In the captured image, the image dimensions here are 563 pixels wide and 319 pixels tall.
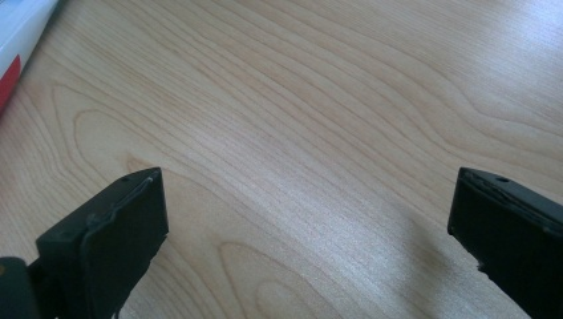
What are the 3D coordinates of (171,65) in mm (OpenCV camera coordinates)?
(-59, -50, 155)

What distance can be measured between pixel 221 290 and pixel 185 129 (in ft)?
0.237

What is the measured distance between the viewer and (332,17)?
0.169 metres

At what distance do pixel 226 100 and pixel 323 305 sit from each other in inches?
3.89

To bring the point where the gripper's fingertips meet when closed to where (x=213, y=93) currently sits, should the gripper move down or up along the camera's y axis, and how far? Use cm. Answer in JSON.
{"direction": "up", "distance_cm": 3.9}

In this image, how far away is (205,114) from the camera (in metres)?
0.138

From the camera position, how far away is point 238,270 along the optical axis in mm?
103

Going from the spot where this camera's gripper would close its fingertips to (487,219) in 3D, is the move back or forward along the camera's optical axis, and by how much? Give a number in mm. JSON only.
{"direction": "back", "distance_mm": 43}

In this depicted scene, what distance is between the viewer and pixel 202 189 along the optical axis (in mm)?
119

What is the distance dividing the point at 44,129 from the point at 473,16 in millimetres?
236

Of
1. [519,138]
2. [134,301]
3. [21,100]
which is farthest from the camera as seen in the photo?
[21,100]

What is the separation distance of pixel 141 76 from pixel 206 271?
10.8cm

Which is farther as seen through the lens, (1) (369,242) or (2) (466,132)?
(2) (466,132)

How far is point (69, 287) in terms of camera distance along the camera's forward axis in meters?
0.055

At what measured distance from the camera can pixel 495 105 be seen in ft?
0.440

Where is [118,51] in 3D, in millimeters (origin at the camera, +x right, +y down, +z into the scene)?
(-92, -61, 162)

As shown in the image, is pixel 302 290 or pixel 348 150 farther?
pixel 348 150

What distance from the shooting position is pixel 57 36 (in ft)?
0.560

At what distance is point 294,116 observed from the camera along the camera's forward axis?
0.444 ft

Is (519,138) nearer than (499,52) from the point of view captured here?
Yes

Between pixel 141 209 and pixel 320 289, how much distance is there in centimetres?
6.4

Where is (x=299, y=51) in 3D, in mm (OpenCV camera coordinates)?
(10, -58, 156)

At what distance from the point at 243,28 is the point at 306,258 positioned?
13.2 cm

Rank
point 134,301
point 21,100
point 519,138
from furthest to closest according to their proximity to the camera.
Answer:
point 21,100
point 519,138
point 134,301

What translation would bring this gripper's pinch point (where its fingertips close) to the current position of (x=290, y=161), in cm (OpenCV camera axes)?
(-0.5, -0.6, 1.1)

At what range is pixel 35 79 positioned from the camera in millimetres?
153

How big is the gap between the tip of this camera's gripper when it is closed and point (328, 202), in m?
0.015
